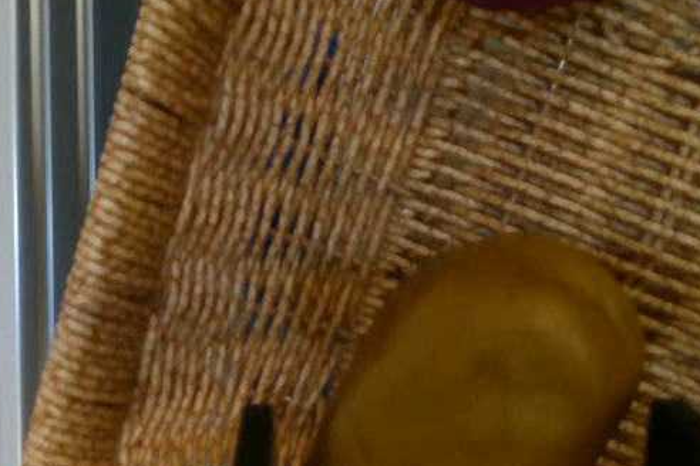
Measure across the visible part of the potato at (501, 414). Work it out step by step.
Real span ≈ 5.2 cm
Opposite edges: (362, 345), (594, 460)
Apparent span = √((594 - 362)² + (460 - 345)²) = 259 px
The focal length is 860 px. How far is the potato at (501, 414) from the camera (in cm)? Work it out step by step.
Depth = focal length · real span / apparent span = 860 · 5.2 / 259 = 17.3 cm
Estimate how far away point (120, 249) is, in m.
0.185
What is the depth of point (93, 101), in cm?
32.5
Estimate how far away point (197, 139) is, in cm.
19.3
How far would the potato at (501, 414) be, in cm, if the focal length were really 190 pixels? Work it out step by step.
Depth = focal length · real span / apparent span = 190 · 5.2 / 259 = 3.8 cm
